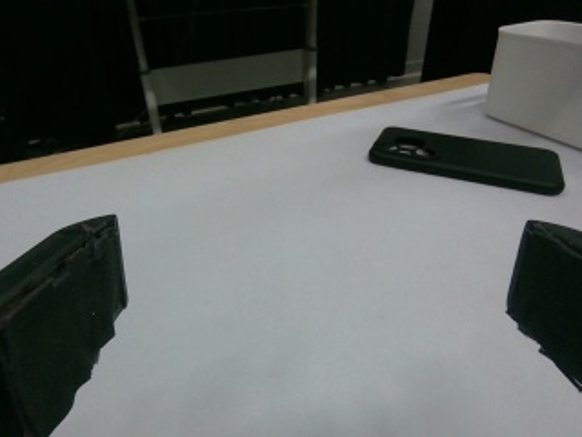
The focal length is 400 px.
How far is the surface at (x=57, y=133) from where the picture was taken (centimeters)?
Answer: 172 centimetres.
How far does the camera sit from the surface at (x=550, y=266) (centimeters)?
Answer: 8 centimetres.
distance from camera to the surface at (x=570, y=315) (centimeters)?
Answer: 8 centimetres.
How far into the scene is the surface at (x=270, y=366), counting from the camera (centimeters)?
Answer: 20 centimetres.
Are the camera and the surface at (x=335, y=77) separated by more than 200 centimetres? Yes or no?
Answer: Yes.
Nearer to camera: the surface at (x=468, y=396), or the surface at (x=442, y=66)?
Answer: The surface at (x=468, y=396).
